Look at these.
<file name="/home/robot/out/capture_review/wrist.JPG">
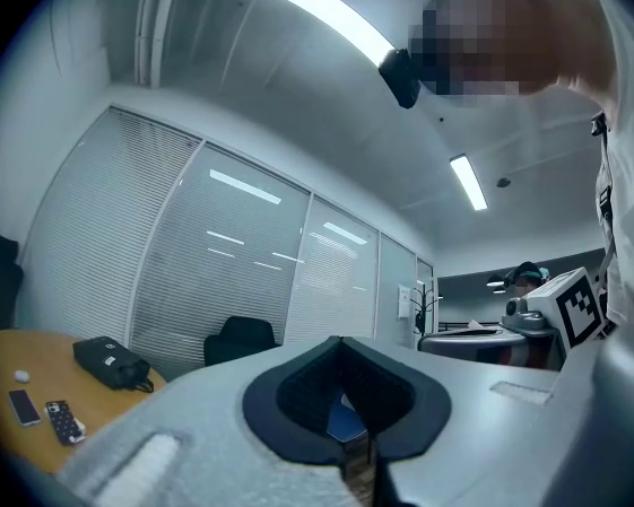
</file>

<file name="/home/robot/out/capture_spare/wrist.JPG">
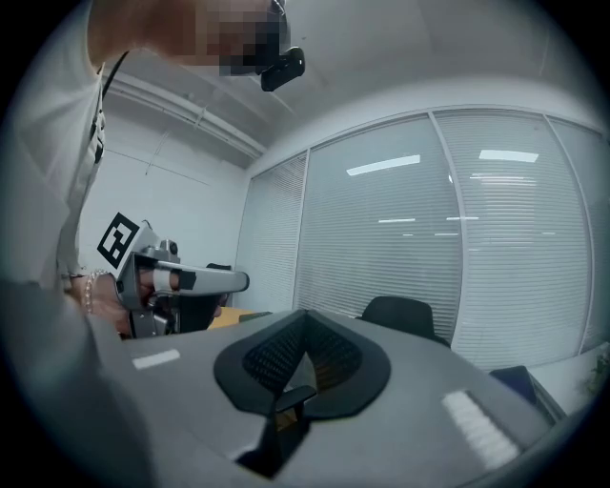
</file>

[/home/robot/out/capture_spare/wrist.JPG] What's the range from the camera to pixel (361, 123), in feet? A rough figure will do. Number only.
3
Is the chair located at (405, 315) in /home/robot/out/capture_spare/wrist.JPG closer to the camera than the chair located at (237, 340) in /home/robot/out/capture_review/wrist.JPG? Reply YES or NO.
YES
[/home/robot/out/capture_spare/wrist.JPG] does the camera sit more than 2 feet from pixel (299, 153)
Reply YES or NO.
YES
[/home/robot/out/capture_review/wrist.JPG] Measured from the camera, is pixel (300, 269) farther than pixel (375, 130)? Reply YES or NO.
NO
